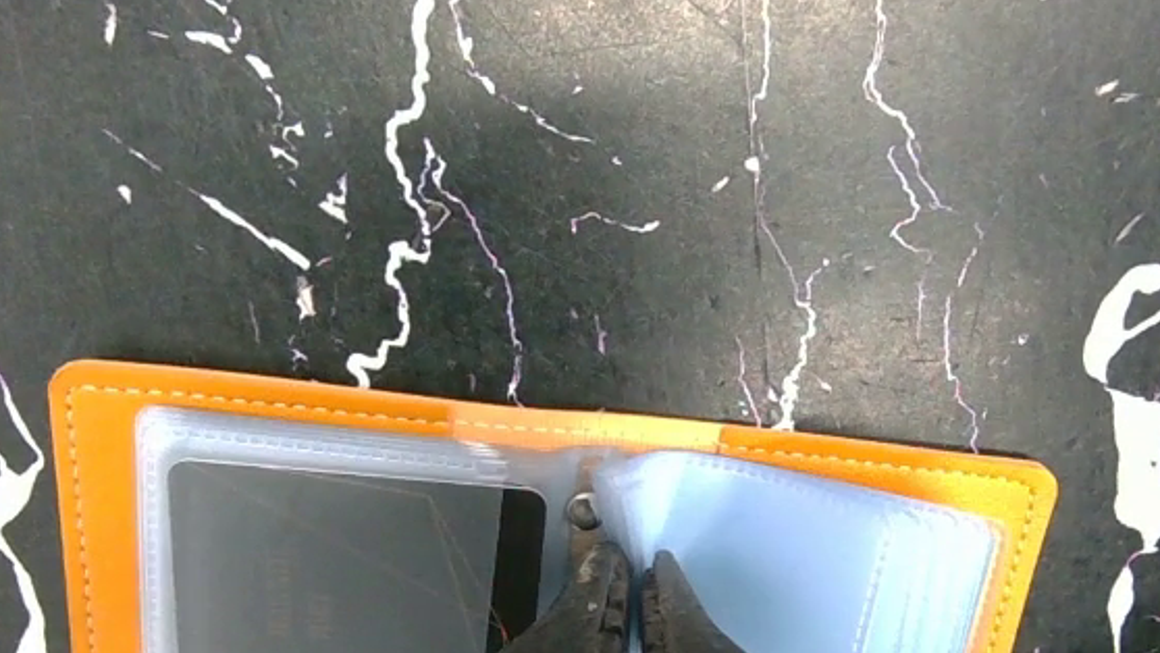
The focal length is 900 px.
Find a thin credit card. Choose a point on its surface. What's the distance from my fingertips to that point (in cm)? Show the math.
Where the fingertips would meet: pixel (632, 569), depth ≈ 14.9 cm
Thin credit card: pixel (354, 579), depth ≈ 14.9 cm
Forward = object depth − fingertip depth = 14.9 − 14.9 = 0.0 cm
Right of the fingertips ≈ -4.6 cm
Down from the fingertips ≈ 0.2 cm
Straight-line distance = √(forward² + right² + down²) = √(0.0² + (-4.6)² + 0.2²) = 4.6 cm
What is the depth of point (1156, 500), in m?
0.158
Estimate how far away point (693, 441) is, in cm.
14.6
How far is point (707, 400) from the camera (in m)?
0.145
